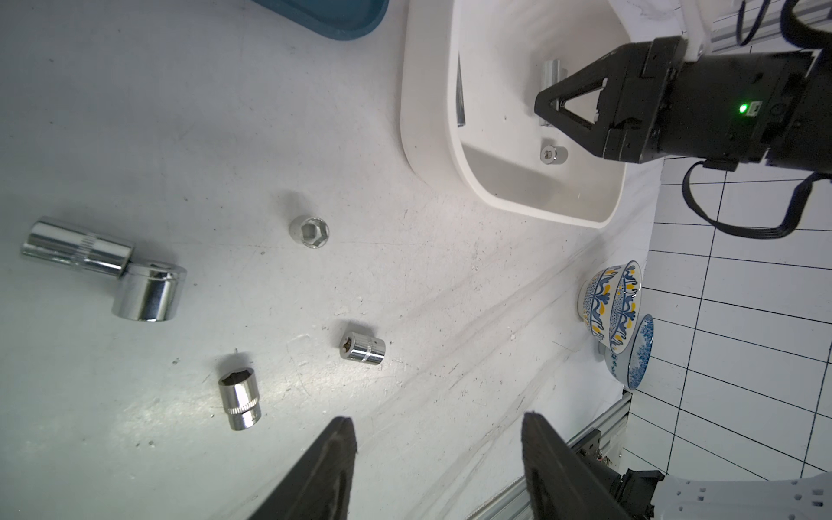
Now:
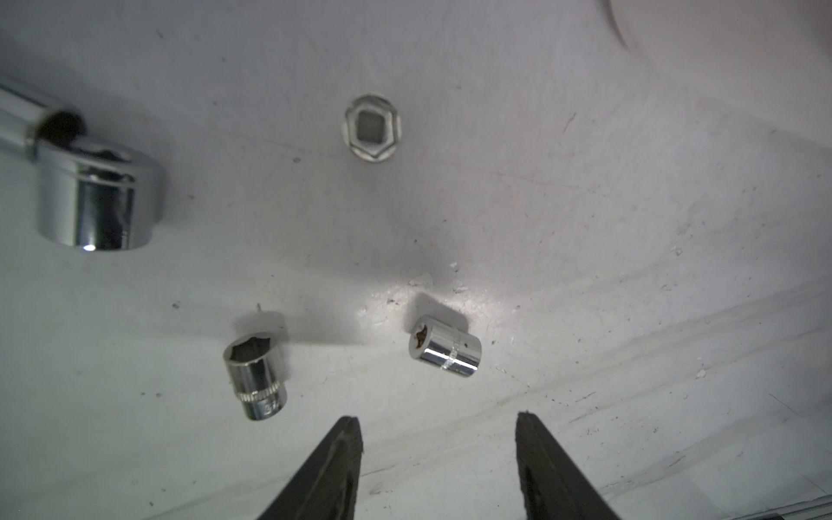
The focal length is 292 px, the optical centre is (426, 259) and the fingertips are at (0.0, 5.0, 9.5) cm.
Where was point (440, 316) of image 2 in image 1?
[357, 330]
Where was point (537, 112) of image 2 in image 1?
[389, 211]
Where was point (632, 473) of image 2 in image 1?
[498, 419]
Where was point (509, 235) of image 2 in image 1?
[387, 275]
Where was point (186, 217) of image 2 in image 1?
[190, 298]
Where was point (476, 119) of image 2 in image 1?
[360, 219]
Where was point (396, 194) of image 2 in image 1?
[322, 262]
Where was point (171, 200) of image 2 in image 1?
[183, 288]
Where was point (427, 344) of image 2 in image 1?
[352, 347]
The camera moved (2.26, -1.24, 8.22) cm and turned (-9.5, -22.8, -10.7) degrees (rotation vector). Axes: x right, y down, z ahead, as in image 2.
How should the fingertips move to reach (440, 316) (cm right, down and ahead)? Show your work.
Match in image 1: (357, 330)
Lens distortion: small, but non-square pixels can throw off triangulation
Depth ≈ 12.3 cm
Right of the camera = (x - centre x) × depth / focal length = (440 - 426) × 12.3 / 292 = 0.6 cm
Down from the camera = (y - centre y) × depth / focal length = (316 - 259) × 12.3 / 292 = 2.4 cm
From the fingertips = (right, down, depth) - fingertips = (0.6, 2.4, 12.3) - (0.0, 5.0, 9.5) = (0.6, -2.6, 2.8) cm
Between the fingers? no
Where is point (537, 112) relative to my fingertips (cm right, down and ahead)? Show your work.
Match in image 1: (389, 211)
Lens distortion: small
Corrected for the turn = (389, 211) rotated by (9.5, 22.8, 10.7) degrees = (523, 161)
Shift in y = 161 - 112 = 49 px
Pixels from centre = 161 - 259 = -98 px
Depth = (focal length × move down - pixels from centre × move ahead) / shift = (292 × (-1.24) - (-98) × 8.22) / 49 = (-362.08 - (-805.56)) / 49 = 443.48 / 49 = 9.1 cm
Right of the camera ≈ 3.5 cm
Down from the camera ≈ -4.3 cm
From the fingertips = (right, down, depth) - fingertips = (3.5, -4.3, 9.1) - (0.0, 5.0, 9.5) = (3.5, -9.3, -0.4) cm
Between the fingers? no
